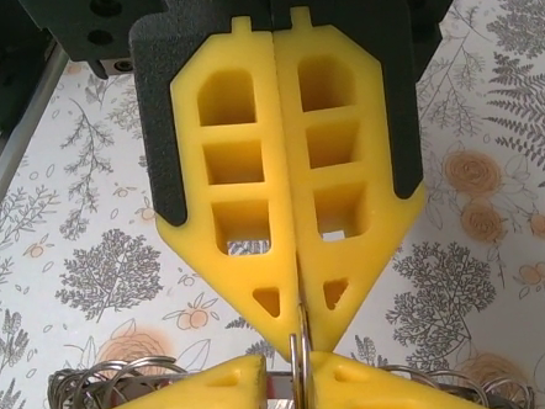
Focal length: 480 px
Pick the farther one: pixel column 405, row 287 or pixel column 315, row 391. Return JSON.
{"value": "pixel column 405, row 287"}
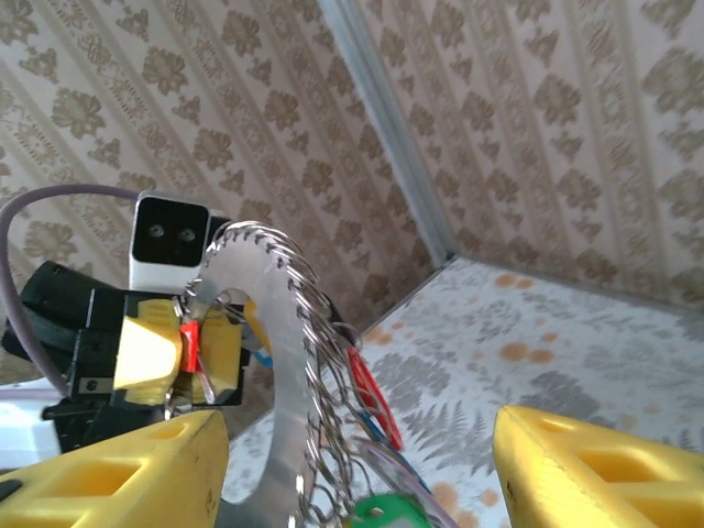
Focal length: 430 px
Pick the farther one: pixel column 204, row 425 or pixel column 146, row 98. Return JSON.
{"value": "pixel column 146, row 98"}
